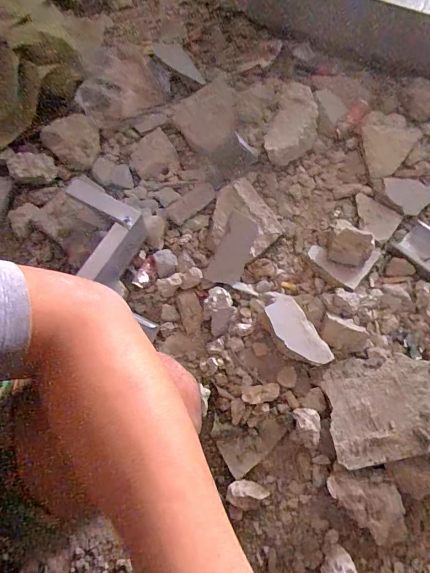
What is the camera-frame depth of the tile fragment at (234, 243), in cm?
70.9
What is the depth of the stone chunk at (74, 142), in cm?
78.5
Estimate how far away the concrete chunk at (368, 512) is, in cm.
54.6
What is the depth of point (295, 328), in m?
0.606
